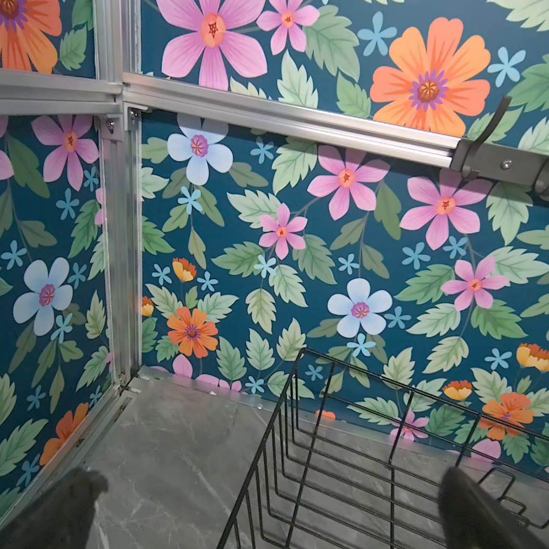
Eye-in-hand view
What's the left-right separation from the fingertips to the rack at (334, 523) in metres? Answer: Right by 0.084 m.
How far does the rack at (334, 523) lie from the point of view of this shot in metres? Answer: 0.420 m.
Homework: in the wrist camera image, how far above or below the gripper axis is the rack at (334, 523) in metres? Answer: Down by 0.336 m.
